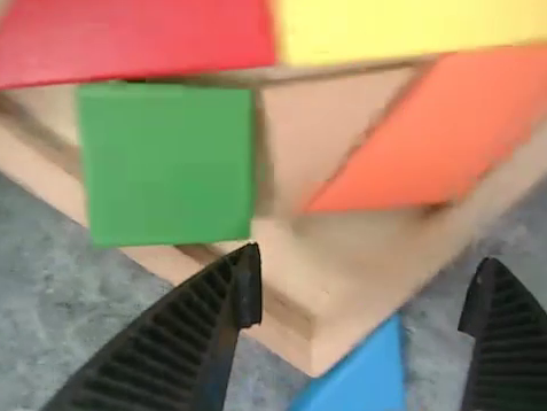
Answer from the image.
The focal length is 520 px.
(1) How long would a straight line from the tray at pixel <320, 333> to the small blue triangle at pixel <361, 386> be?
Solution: Roughly 0.022 m
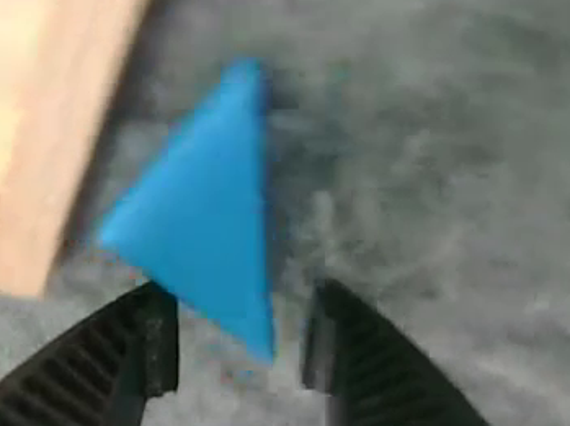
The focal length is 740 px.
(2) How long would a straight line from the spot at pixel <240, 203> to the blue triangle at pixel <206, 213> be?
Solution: Roughly 0.005 m
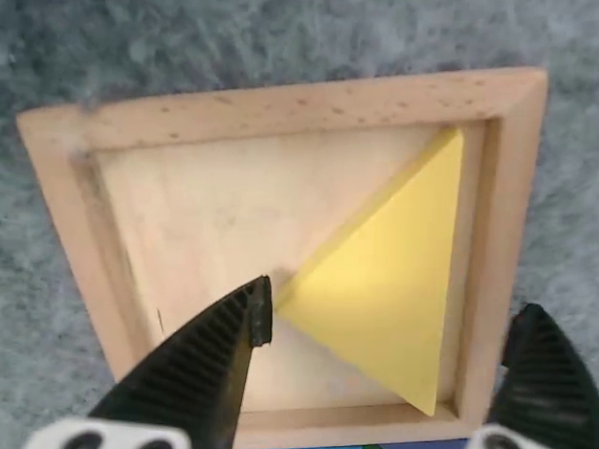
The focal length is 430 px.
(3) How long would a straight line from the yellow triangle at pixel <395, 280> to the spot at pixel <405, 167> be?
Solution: Roughly 0.036 m
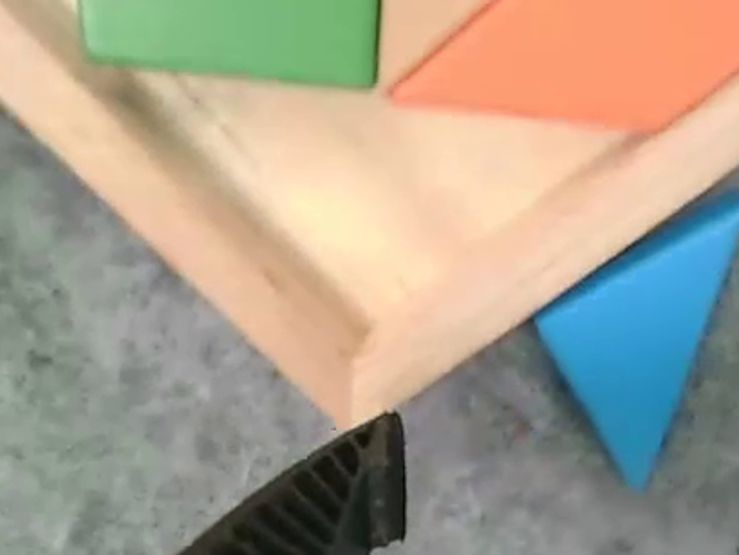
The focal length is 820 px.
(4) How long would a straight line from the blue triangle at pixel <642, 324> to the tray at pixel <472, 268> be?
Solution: Roughly 0.027 m
